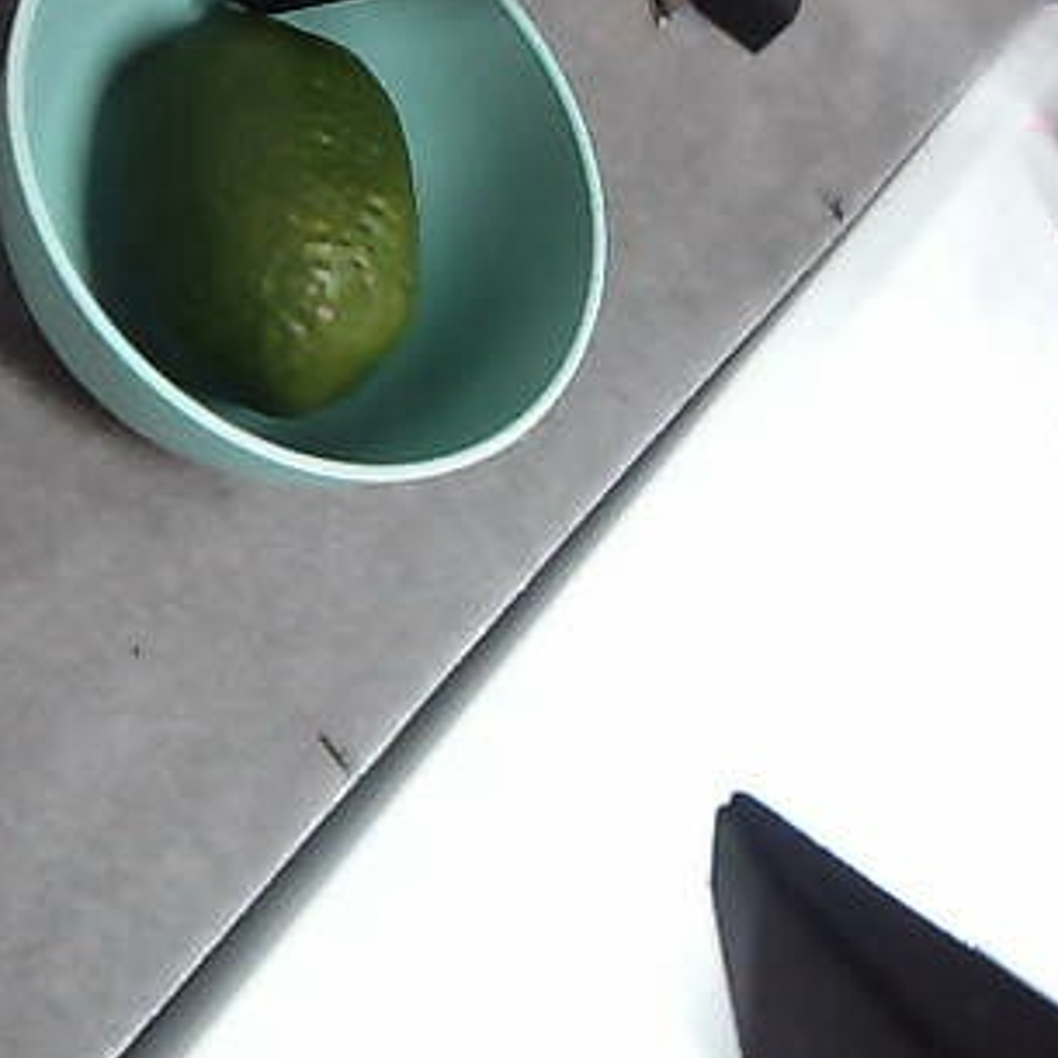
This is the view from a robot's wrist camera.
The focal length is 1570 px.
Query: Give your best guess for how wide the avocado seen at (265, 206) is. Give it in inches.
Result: 2.5 inches
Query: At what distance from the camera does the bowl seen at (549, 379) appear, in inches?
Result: 11.1 inches
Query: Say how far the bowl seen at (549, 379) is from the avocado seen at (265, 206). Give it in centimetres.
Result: 5.9 centimetres
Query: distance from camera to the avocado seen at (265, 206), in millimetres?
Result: 278 millimetres
